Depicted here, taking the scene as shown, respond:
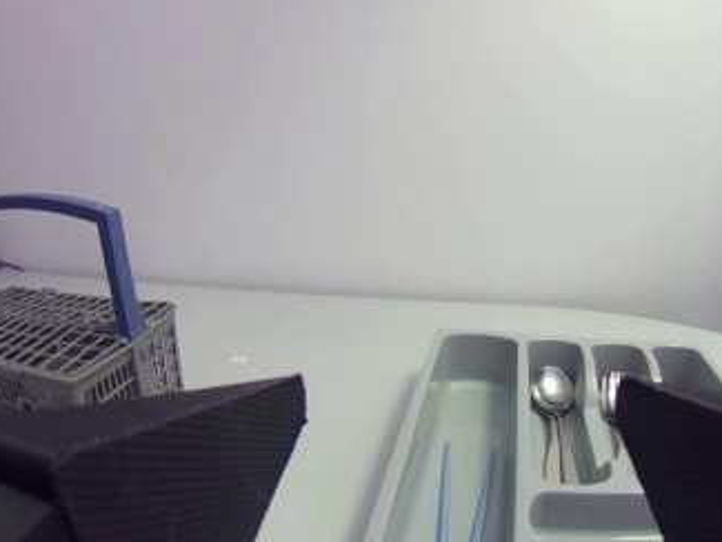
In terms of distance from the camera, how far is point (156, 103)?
0.817m

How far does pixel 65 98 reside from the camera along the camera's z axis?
0.845 m

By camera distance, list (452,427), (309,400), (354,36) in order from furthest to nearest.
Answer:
1. (354,36)
2. (309,400)
3. (452,427)

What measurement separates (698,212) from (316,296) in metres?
0.654

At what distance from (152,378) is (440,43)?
2.069ft

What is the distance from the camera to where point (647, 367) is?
16.43 inches

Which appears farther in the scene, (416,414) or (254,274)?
(254,274)

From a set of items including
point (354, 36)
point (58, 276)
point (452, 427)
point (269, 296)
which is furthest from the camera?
point (58, 276)

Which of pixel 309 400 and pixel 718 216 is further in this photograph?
pixel 718 216

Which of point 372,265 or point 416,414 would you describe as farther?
point 372,265

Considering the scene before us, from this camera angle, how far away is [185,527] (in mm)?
60

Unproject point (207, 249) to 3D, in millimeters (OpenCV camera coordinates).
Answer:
(-273, -35, 866)

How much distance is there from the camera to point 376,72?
74.7 centimetres

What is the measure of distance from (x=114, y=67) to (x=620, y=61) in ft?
2.914

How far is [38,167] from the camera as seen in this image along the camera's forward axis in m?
0.893

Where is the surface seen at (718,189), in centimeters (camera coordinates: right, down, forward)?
(59.3, -13.8, 68.6)

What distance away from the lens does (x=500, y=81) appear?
2.352ft

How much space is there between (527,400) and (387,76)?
0.559 metres

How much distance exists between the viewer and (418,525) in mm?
310

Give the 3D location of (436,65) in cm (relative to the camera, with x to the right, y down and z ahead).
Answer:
(10.7, -31.7, 72.9)

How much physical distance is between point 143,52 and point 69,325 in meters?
0.652

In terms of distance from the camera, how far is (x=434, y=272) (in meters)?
0.808

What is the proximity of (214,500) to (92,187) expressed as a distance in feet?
3.204
